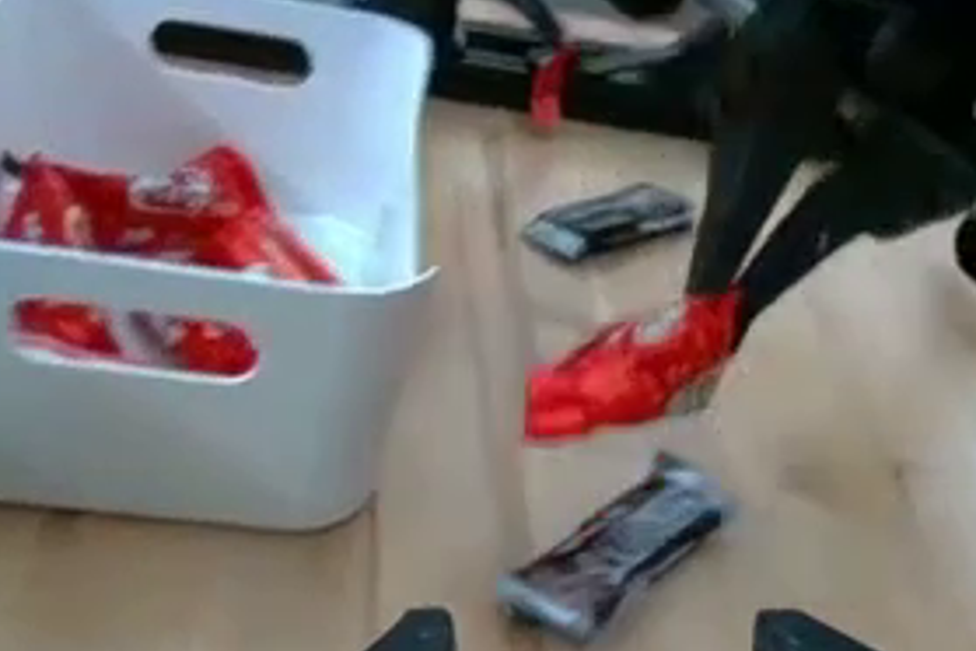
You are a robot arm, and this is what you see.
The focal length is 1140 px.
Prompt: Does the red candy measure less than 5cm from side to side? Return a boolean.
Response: true

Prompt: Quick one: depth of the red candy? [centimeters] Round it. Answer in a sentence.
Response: The red candy has a depth from the camera of 25cm.

